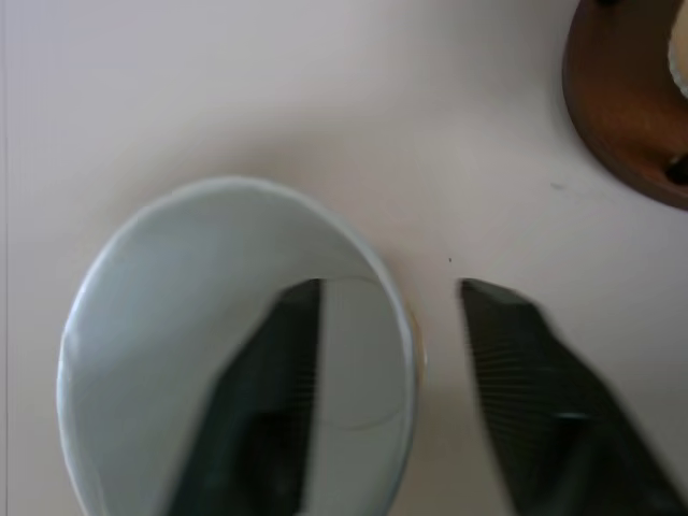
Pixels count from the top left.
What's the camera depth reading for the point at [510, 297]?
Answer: roughly 87 mm
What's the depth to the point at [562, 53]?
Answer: roughly 153 mm
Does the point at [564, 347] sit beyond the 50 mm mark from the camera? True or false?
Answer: true
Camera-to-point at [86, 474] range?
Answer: roughly 96 mm
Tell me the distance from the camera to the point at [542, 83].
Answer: roughly 154 mm
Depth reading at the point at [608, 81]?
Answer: roughly 141 mm
